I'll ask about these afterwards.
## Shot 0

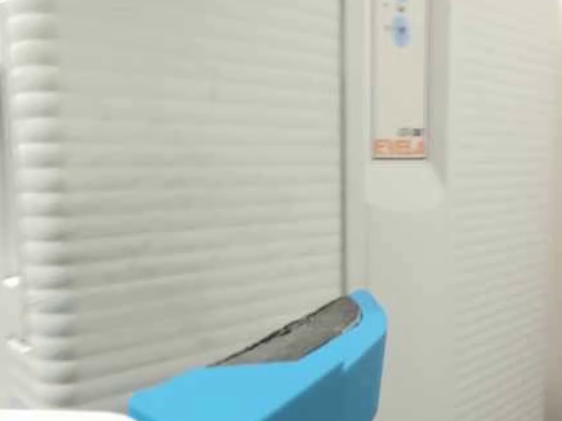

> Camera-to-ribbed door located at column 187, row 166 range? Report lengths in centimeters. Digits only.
14.4
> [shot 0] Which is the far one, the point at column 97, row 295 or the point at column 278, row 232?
point at column 278, row 232
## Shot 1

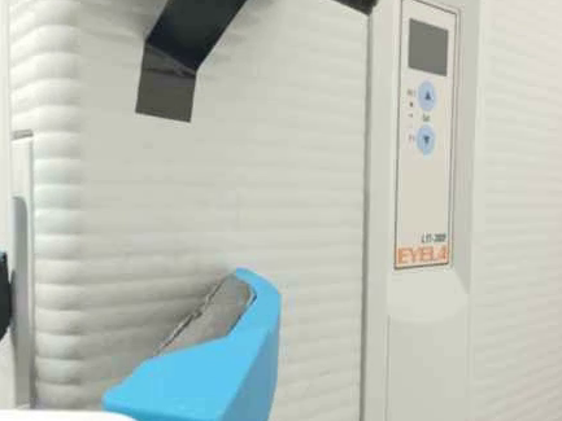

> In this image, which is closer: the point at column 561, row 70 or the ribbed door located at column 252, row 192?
ribbed door located at column 252, row 192
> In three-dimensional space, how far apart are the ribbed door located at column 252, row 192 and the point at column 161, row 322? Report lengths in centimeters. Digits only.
3.9
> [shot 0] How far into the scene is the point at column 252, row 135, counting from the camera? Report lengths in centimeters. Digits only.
15.4
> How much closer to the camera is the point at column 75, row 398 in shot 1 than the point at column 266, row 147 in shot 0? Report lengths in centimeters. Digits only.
3.5
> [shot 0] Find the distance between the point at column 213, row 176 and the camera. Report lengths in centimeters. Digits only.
14.8
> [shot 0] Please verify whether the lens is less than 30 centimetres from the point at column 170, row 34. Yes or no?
Yes
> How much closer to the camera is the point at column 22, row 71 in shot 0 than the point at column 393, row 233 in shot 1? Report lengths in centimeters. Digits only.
4.6
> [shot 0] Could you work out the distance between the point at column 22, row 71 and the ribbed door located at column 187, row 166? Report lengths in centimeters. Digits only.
4.2
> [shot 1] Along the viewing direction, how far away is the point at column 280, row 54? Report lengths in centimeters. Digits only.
14.8
